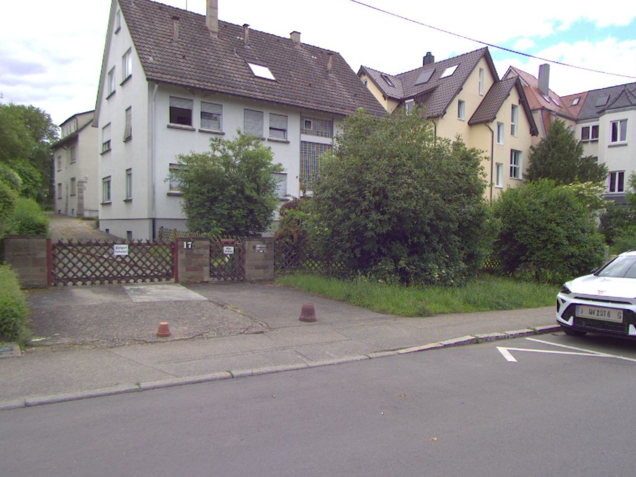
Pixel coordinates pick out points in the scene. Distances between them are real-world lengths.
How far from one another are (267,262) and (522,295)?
5.42m

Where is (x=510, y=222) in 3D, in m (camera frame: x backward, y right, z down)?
(-16.47, 6.62, -0.54)

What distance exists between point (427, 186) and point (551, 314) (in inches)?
185

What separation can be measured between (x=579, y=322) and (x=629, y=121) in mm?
38381

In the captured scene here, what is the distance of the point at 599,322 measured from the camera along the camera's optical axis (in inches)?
278

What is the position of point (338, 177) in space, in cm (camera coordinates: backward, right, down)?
(-1185, 52, -147)

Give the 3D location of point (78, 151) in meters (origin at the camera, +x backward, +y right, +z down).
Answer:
(-41.24, -21.33, -7.45)

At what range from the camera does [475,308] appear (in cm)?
753

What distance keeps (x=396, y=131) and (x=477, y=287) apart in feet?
14.5

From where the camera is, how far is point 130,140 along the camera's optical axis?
21.7 meters

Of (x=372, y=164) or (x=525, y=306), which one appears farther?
(x=372, y=164)

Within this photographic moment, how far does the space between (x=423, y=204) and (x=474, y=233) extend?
3.02 metres

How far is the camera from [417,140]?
39.9 feet

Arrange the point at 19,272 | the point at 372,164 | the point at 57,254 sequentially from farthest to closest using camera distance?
the point at 372,164, the point at 57,254, the point at 19,272

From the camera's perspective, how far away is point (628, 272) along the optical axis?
705 centimetres

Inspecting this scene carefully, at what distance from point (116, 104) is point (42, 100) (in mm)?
62165

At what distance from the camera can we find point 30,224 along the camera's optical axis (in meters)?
10.3

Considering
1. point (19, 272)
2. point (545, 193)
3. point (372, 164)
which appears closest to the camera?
point (19, 272)

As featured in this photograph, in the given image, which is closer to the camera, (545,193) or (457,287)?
(457,287)

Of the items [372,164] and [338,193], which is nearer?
[372,164]

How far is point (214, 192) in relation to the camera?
1667cm

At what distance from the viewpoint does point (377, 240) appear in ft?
38.9

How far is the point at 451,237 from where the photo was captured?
13.1 m
